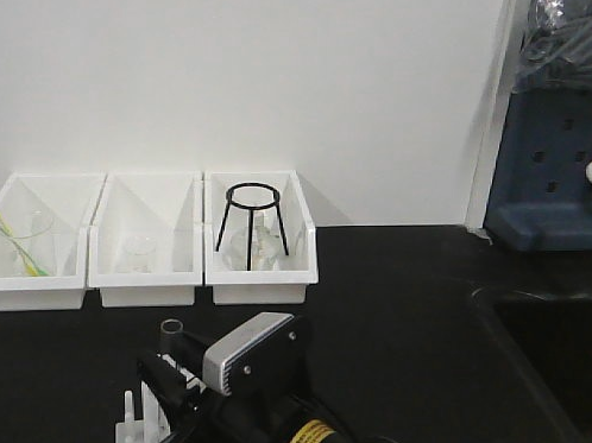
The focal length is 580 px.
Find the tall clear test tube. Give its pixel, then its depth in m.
(172, 336), 0.472 m
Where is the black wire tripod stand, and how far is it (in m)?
(275, 203), 0.988 m
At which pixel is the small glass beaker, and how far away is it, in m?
(140, 251), 0.942 m
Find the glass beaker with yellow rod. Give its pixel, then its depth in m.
(32, 233), 0.985 m
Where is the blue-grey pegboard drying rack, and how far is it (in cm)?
(541, 200), 99.6 cm
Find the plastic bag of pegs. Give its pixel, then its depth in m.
(562, 32), 0.821 m
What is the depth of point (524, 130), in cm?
93.9
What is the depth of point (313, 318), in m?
0.399
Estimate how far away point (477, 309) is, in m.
0.832
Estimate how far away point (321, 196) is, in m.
1.005
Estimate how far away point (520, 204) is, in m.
0.993
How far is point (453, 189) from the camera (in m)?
1.020
